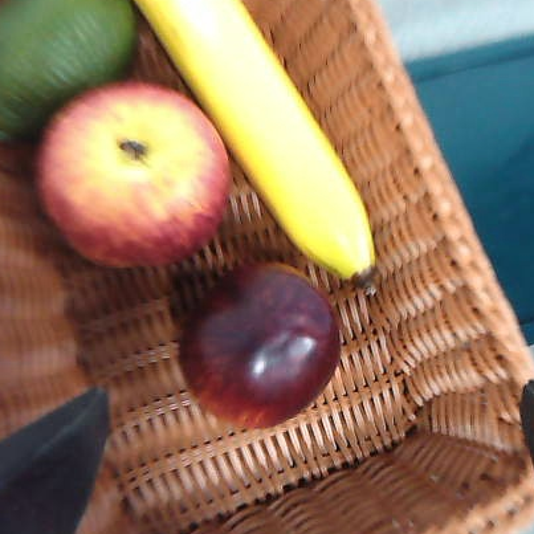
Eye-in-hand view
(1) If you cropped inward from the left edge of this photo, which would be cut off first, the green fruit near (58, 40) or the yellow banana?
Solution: the green fruit
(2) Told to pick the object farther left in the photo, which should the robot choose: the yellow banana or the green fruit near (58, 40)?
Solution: the green fruit
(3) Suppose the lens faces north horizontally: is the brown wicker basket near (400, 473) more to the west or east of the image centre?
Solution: east
